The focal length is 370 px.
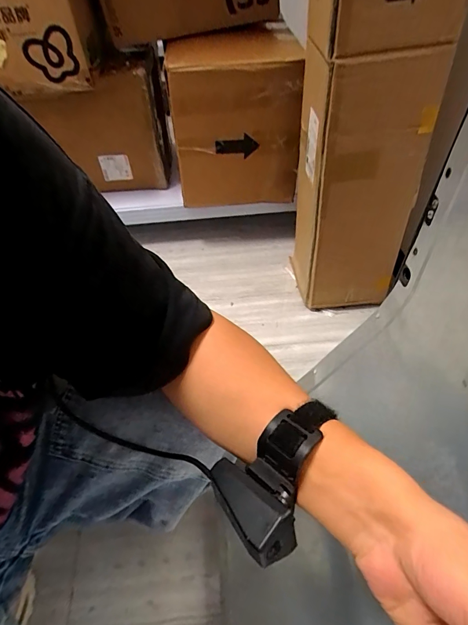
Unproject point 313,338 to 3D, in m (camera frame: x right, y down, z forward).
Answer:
(0.194, 0.064, 0.895)

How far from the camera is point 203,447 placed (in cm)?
35.6

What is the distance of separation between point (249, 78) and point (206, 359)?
0.747 m

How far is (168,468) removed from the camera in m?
0.364

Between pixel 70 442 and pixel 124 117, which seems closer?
pixel 70 442

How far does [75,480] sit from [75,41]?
816 millimetres

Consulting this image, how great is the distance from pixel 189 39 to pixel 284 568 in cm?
104.9

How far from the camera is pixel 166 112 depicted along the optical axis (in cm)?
101.9

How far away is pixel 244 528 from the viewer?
0.225m

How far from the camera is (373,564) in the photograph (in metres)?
0.204

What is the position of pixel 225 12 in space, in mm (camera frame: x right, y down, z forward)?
(-19, -683, 838)

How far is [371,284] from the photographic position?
35.42 inches

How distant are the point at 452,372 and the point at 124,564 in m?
0.591

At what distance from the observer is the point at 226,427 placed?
0.908 feet

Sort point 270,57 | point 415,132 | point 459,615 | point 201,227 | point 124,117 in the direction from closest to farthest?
1. point 459,615
2. point 415,132
3. point 270,57
4. point 124,117
5. point 201,227

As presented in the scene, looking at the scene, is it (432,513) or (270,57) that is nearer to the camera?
(432,513)

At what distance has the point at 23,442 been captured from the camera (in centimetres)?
28.9

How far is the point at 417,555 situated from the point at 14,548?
426mm

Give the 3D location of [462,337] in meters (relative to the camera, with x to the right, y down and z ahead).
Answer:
(0.167, 0.018, 0.270)

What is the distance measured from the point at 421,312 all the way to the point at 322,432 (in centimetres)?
15.1

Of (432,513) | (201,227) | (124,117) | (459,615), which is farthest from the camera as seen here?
(201,227)

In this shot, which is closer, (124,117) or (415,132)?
(415,132)

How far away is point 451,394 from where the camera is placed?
0.951 ft
